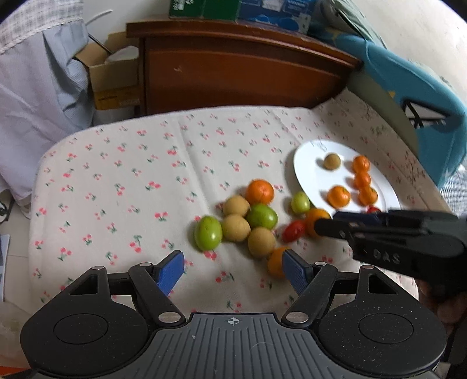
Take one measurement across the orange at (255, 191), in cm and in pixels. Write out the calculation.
Actual size: about 3.3 cm
Edges: (245, 193), (273, 190)
Size in pixels = sqrt((273 - 245)^2 + (193 - 190)^2) = 28 px
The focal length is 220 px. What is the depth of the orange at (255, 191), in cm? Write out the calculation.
Distance = focal length * actual size / size in pixels = 220 * 3.3 / 28 = 25.9 cm
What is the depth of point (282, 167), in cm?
31.4
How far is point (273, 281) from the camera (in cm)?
20.2
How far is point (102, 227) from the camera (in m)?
0.202
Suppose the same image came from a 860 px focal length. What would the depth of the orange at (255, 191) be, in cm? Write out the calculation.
Distance = focal length * actual size / size in pixels = 860 * 3.3 / 28 = 101.4 cm
